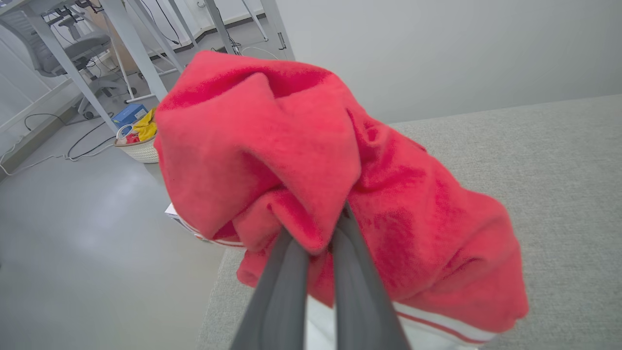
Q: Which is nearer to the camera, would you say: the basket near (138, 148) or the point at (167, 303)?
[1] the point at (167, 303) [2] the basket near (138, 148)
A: 1
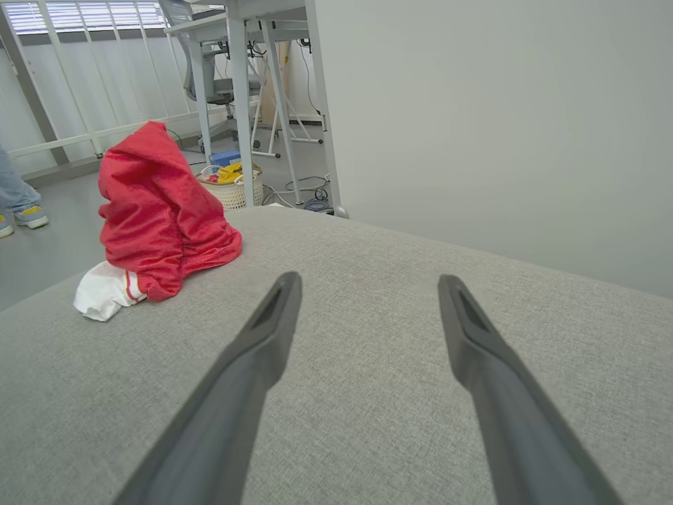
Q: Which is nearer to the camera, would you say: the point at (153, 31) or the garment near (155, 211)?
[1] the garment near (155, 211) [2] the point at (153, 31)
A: 1
